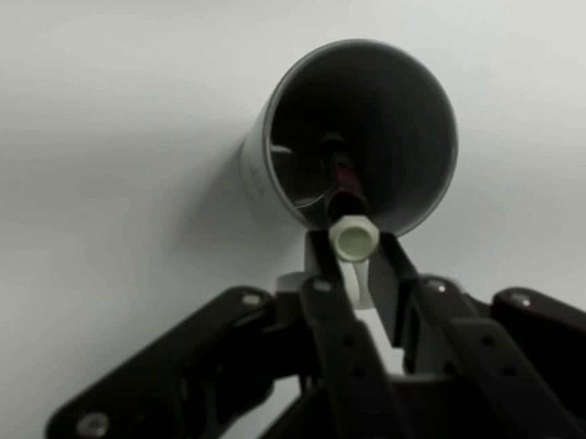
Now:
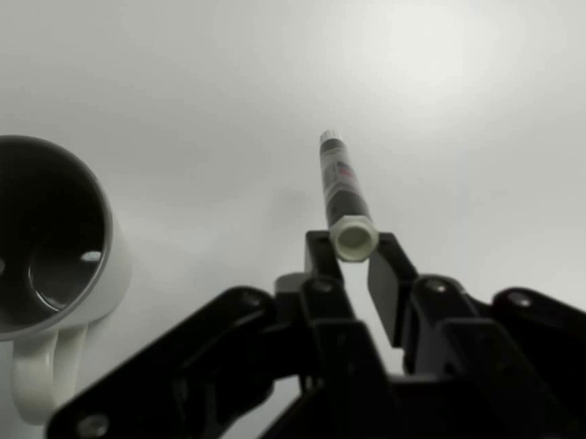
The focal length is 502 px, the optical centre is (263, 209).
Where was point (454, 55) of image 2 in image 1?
out of view
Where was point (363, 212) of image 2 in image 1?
moved
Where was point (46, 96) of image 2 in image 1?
out of view
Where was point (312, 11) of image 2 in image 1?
out of view
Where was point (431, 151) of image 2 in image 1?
out of view
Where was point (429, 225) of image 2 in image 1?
out of view
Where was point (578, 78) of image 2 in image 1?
out of view
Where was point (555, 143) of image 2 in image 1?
out of view
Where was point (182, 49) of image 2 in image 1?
out of view
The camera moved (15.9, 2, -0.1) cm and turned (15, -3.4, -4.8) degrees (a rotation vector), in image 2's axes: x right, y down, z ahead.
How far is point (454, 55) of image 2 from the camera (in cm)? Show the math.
In image 1: out of view, so can't triangulate
Depth ≈ 40.4 cm
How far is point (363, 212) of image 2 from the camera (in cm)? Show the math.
In image 1: it moved, so can't triangulate
Depth ≈ 16.9 cm
